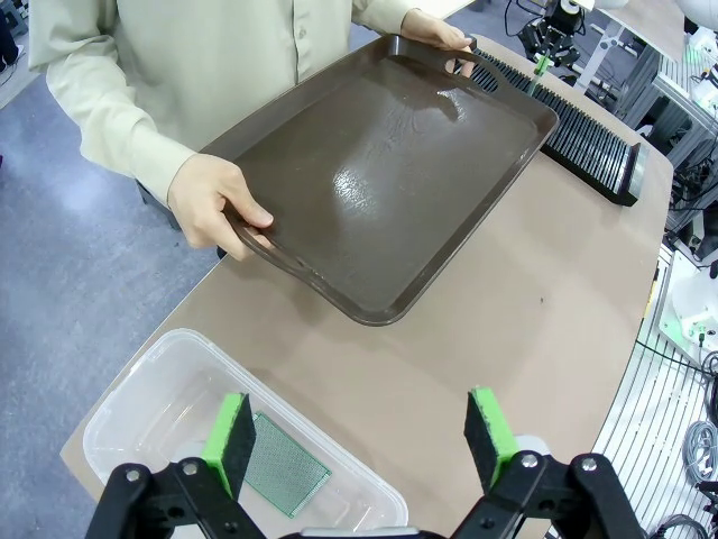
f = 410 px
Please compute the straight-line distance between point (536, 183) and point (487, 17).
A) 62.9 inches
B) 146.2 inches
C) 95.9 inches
C
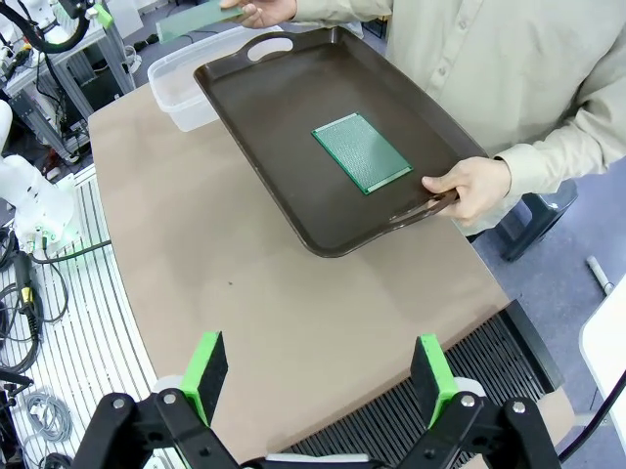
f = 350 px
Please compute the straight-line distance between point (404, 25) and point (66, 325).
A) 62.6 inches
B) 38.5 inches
B
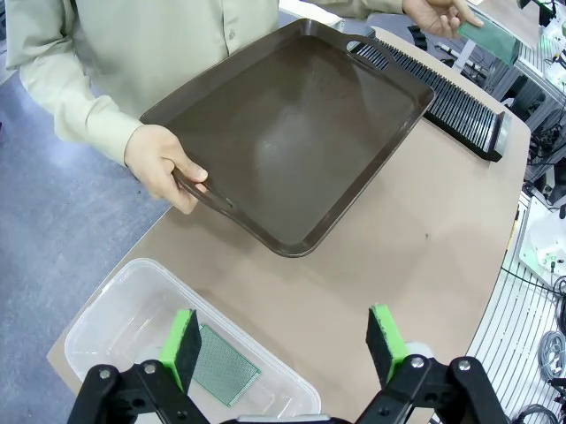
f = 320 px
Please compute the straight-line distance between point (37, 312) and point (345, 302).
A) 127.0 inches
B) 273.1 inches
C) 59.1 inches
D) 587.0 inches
C
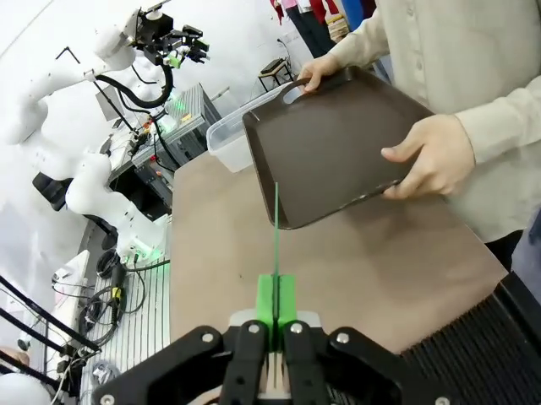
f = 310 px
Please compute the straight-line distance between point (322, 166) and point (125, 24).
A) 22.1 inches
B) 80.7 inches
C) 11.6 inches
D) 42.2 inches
A
